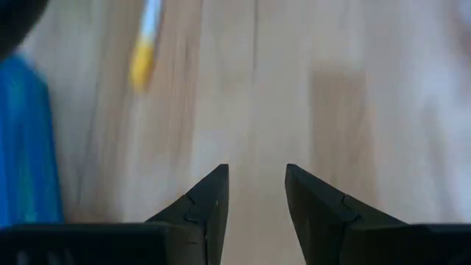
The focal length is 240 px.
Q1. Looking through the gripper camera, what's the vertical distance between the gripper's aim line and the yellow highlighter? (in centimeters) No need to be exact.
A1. 5 centimeters up.

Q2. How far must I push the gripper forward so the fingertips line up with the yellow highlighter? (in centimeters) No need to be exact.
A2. 9 centimeters.

